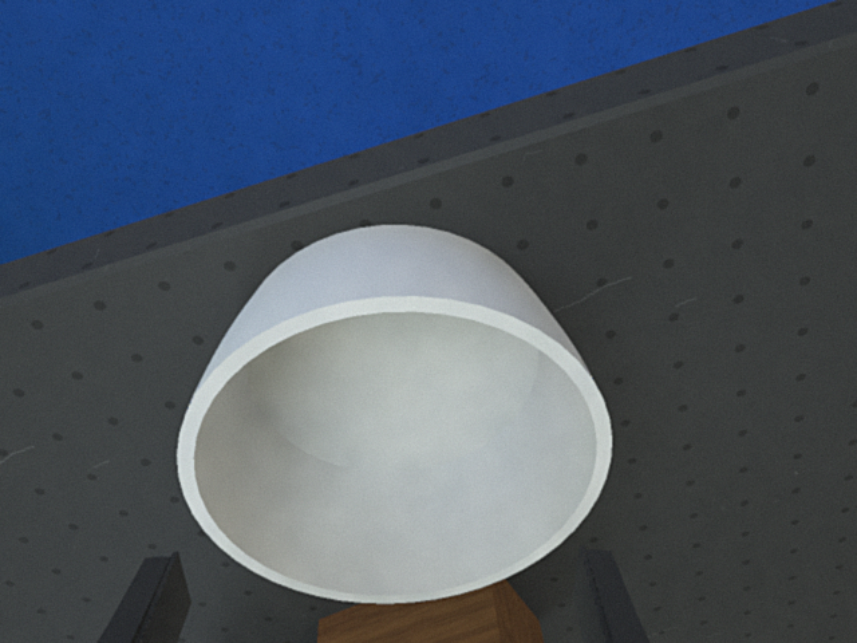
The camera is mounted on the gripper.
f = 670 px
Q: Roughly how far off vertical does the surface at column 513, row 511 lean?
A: Approx. 7°.
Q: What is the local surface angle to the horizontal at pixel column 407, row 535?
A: Approx. 82°.
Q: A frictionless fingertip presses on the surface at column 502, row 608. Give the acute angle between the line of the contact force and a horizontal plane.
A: Approx. 0°.
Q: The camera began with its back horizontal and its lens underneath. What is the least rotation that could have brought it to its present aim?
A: Approx. 35°.
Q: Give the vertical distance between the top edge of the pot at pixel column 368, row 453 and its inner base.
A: Approx. 1.6 inches.
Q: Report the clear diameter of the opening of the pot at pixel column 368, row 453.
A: Approx. 3.9 inches.
